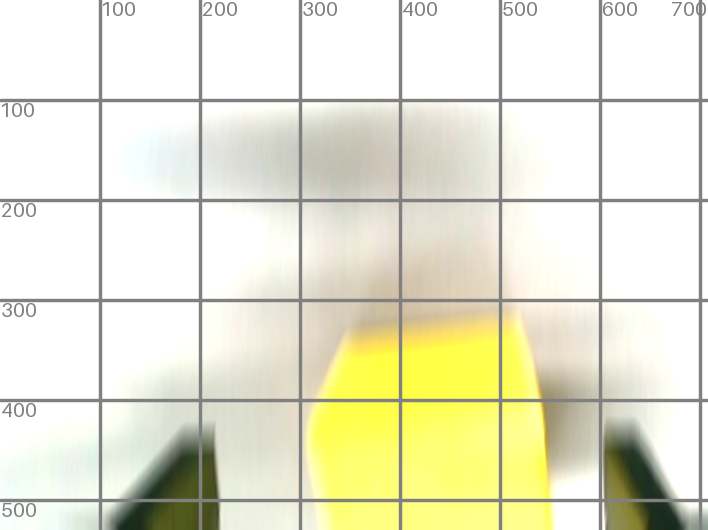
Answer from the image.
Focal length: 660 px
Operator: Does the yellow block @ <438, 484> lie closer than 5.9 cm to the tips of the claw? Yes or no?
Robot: yes
